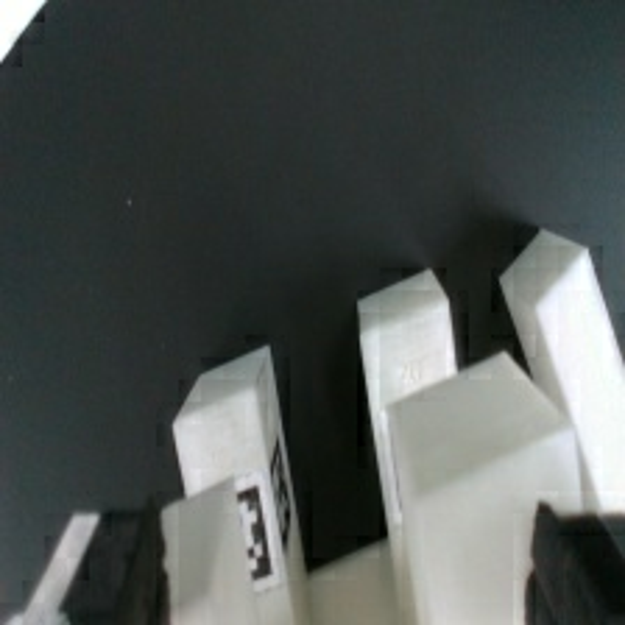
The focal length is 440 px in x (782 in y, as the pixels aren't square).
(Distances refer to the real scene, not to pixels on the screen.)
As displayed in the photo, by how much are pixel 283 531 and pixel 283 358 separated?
39mm

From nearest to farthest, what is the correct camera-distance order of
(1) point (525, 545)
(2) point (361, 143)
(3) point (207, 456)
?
(1) point (525, 545) → (3) point (207, 456) → (2) point (361, 143)

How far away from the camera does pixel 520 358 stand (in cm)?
18.3

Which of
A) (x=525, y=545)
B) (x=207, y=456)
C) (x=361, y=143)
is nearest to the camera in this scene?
(x=525, y=545)

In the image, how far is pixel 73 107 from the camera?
6.66 inches

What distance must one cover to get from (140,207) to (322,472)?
0.096 m

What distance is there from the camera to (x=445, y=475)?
0.083 metres

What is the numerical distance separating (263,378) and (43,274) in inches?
3.64

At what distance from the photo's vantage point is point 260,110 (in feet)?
0.559

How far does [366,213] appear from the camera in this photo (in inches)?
6.92

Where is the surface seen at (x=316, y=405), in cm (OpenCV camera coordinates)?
(0.0, 2.3, 18.5)

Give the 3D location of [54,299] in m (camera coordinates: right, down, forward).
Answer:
(-0.105, -0.002, 0.178)

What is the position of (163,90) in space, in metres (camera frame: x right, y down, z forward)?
(-0.059, -0.047, 0.169)

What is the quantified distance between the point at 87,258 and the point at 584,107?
0.198 meters

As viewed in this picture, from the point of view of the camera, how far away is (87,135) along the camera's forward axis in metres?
0.171

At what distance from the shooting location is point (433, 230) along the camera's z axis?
0.581ft

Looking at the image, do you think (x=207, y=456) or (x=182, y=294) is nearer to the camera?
(x=207, y=456)

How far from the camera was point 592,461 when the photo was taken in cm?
15.3

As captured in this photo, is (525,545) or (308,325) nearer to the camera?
(525,545)

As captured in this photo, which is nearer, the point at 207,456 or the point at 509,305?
the point at 207,456

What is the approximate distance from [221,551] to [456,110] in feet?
0.420

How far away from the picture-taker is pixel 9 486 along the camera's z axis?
187mm

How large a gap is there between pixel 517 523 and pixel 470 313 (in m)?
0.105
